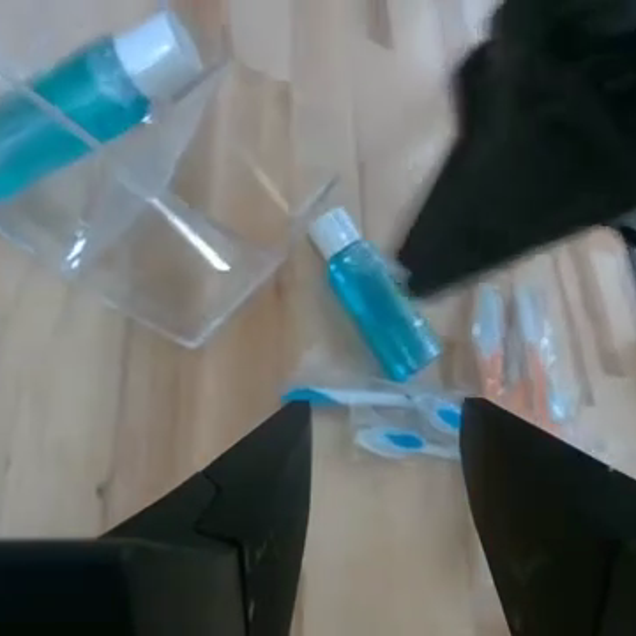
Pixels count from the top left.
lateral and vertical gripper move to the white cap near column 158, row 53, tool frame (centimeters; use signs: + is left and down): [7.0, -7.4]
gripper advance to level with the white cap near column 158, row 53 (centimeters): 10.6
